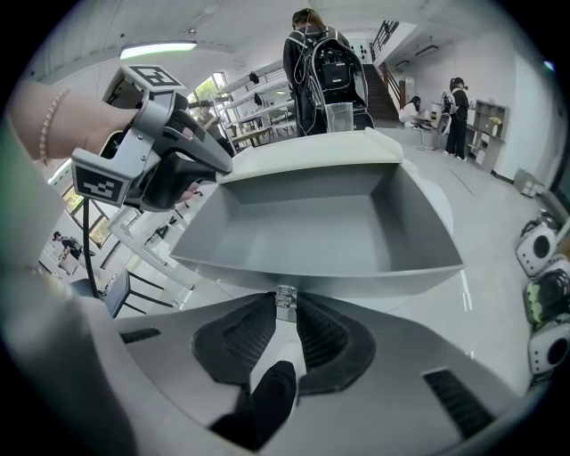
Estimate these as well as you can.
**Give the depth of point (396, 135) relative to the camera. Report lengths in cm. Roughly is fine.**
I'd say 209 cm.

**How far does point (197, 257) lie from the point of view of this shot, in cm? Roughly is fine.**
The depth is 15 cm.

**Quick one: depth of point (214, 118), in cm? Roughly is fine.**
Depth: 217 cm.

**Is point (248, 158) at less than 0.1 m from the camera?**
nope

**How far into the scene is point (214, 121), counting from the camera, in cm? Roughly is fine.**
221 cm or so.

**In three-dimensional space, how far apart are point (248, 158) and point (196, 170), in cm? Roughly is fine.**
I'd say 9 cm.

